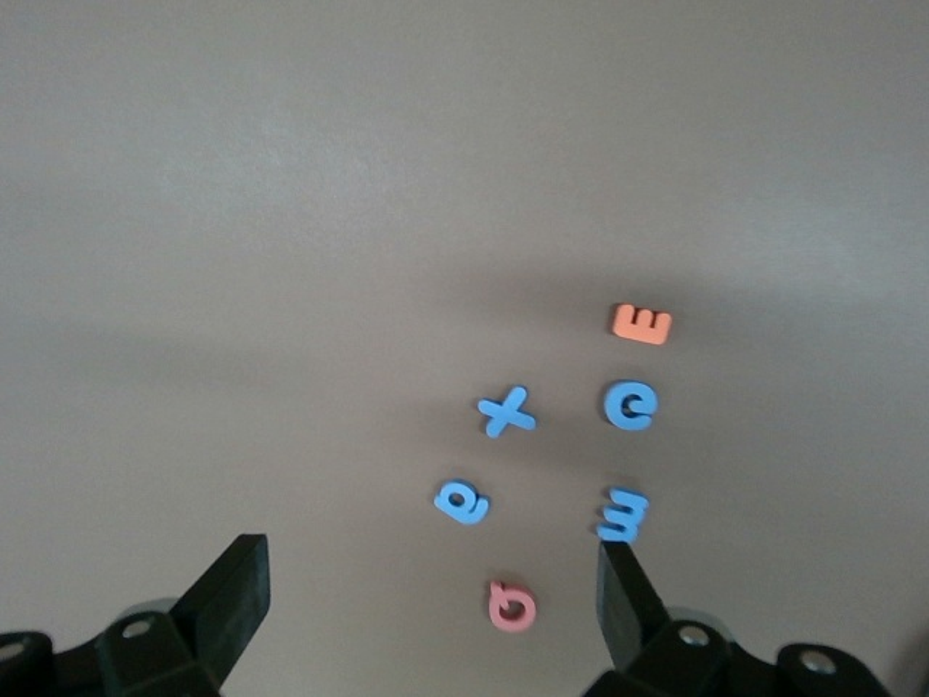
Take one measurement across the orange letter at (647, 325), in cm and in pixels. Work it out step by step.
Real span ≈ 3.3 cm
Edges: (616, 318), (668, 330)
Span in the image = √((668 − 616)² + (330 − 318)²) = 53 px
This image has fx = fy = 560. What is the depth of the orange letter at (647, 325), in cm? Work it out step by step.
Distance from the camera = focal length × real span / span in the image = 560 × 3.3 / 53 = 34.9 cm
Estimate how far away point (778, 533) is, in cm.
38.2
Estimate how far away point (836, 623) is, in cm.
39.6
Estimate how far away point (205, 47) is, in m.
0.324
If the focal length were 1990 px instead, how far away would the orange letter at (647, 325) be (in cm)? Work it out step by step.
Distance from the camera = focal length × real span / span in the image = 1990 × 3.3 / 53 = 123.9 cm
